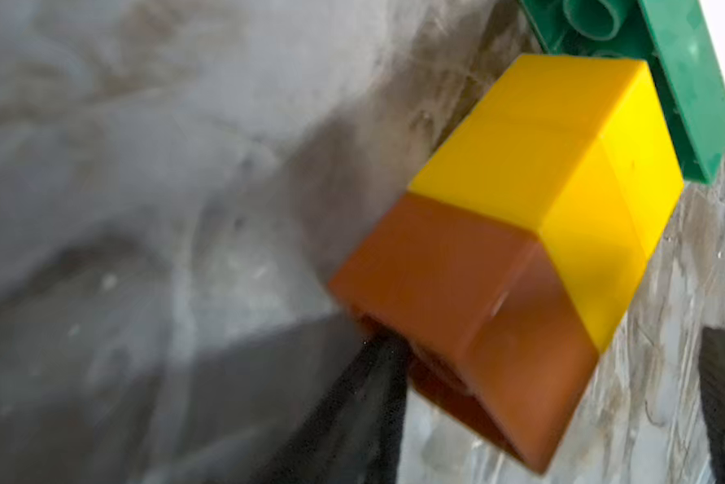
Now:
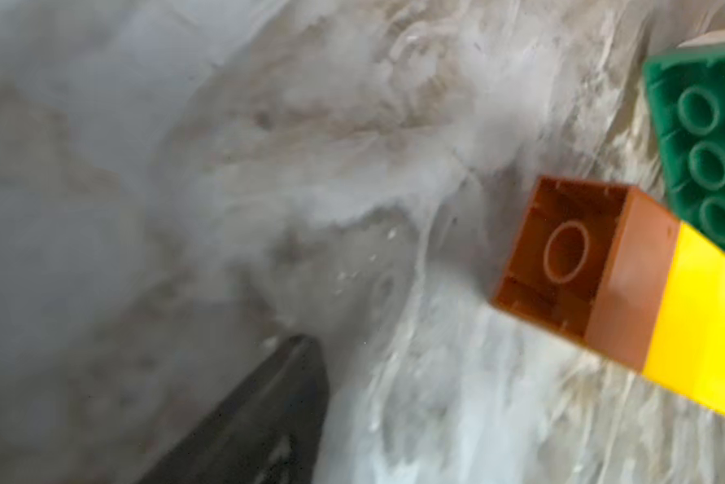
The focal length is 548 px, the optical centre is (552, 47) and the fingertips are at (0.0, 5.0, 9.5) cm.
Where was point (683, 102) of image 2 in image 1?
[569, 3]
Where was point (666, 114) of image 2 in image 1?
[548, 18]
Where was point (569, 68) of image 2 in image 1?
out of view
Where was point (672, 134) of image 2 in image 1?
[561, 39]
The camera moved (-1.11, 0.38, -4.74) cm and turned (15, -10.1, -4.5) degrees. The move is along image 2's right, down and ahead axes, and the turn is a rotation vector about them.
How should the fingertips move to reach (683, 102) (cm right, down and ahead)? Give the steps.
In image 1: (569, 3)
Lens distortion: small, but non-square pixels can throw off triangulation
Depth by eye ≈ 16.0 cm
Right of the camera = (x - centre x) × depth / focal length = (683 - 552) × 16.0 / 548 = 3.8 cm
Down from the camera = (y - centre y) × depth / focal length = (102 - 47) × 16.0 / 548 = 1.6 cm
Offset = (right, down, depth) - fingertips = (3.8, 1.6, 16.0) - (0.0, 5.0, 9.5) = (3.8, -3.4, 6.5) cm
Would the fingertips close on that exact spot? no
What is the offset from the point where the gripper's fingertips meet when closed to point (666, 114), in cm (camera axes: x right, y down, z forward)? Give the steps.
In image 1: (548, 18)
Lens distortion: small, but non-square pixels can throw off triangulation
Depth by eye ≈ 16.8 cm
Right of the camera ≈ 3.5 cm
Down from the camera ≈ 1.9 cm
Offset = (right, down, depth) - fingertips = (3.5, 1.9, 16.8) - (0.0, 5.0, 9.5) = (3.5, -3.1, 7.3) cm
Would the fingertips close on that exact spot? no
